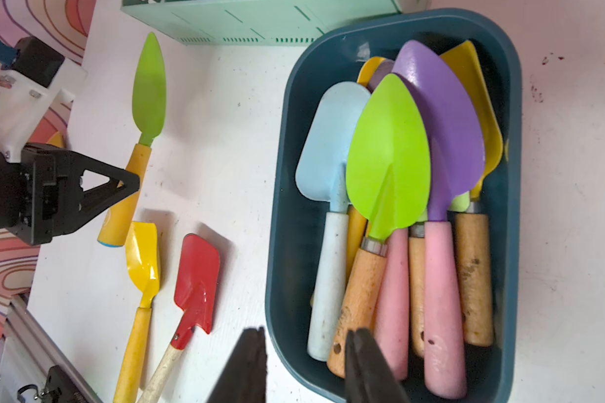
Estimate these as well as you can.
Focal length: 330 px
How far the fingers are from the mint-green slotted file holder at (265, 14)?

Around 26.5 centimetres.

